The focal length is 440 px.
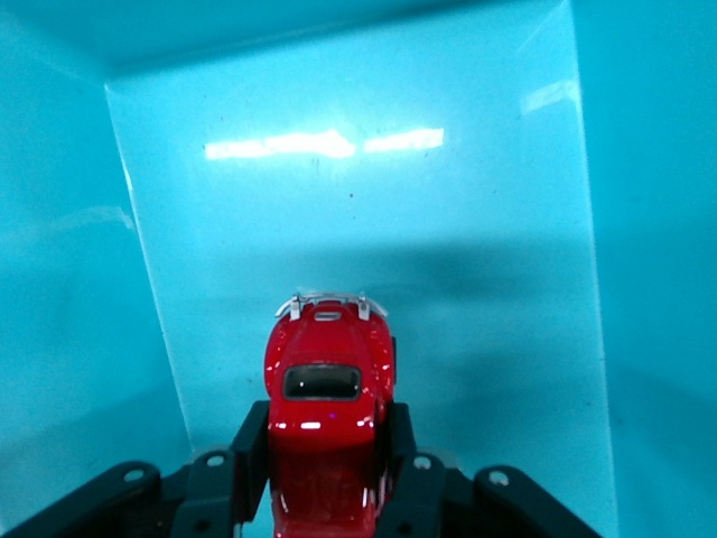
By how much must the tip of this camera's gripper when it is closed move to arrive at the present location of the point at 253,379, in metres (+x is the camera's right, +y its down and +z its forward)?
(-0.046, -0.002, 0.065)

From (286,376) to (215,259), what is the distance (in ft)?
0.345

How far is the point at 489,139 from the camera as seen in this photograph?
0.671ft

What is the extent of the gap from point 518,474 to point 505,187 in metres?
0.138

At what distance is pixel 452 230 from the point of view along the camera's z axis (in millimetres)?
212

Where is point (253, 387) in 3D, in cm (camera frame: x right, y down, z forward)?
(-5.7, 6.2, 23.0)

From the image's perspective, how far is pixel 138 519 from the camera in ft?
0.332

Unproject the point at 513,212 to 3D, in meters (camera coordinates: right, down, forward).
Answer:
(0.074, -0.028, 0.209)

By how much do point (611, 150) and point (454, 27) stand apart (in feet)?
0.291

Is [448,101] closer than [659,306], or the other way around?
[659,306]

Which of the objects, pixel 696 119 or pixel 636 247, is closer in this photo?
pixel 696 119

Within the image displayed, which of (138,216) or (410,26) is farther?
(138,216)

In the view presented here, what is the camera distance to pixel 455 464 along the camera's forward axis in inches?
8.64

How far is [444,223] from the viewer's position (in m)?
0.212

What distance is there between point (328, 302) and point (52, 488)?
0.120 m

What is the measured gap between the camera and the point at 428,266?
215mm

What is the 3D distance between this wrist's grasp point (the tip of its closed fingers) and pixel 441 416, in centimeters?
8.4

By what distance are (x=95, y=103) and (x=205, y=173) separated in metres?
0.058

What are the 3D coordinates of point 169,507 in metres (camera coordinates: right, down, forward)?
(-0.047, 0.058, 0.105)

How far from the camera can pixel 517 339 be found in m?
0.218

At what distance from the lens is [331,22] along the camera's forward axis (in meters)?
0.189

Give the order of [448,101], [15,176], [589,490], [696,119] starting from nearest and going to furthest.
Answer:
[696,119] → [15,176] → [448,101] → [589,490]

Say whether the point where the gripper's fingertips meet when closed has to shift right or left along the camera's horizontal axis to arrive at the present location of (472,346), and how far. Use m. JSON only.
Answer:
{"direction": "right", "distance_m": 0.067}

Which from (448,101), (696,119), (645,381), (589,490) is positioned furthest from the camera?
(589,490)

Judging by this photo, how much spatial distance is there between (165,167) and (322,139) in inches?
3.13

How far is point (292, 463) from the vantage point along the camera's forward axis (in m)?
0.131

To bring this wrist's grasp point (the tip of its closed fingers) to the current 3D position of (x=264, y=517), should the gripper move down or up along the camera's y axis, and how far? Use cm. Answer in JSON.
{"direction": "down", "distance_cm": 7.6}
